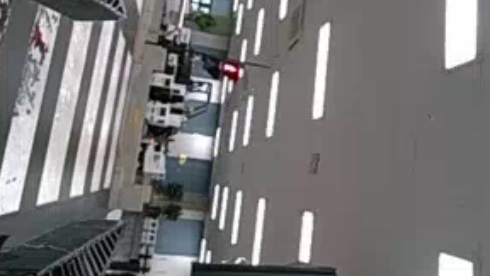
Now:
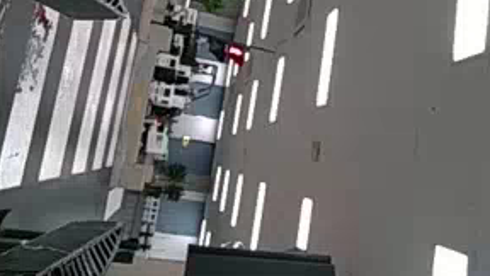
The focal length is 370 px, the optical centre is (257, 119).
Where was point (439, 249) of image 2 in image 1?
[443, 256]
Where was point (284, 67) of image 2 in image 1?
[279, 81]
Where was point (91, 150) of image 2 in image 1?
[88, 172]
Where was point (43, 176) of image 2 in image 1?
[41, 200]
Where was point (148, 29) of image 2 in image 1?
[143, 49]
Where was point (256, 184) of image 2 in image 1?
[255, 200]
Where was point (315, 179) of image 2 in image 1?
[315, 192]
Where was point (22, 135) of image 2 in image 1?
[20, 159]
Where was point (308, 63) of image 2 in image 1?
[303, 77]
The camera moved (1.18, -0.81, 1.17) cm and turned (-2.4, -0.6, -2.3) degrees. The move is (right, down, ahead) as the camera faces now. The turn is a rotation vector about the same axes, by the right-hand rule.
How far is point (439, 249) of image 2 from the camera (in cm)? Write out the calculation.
Match in image 1: (443, 256)
Lens distortion: small
With the camera's turn undone = (443, 256) rotated by (2.4, 0.6, 2.3) degrees = (440, 247)
Shift in y = 247 - 249 = -2 px, too small to triangulate
Depth by eye: about 218.4 cm
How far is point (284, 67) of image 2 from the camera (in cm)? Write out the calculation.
Match in image 1: (279, 81)
Lens distortion: small
With the camera's turn undone = (279, 81) rotated by (2.4, 0.6, 2.3) degrees = (285, 66)
Shift in x = 285 - 284 = 1 px, too small to triangulate
Depth by eye: about 646.7 cm
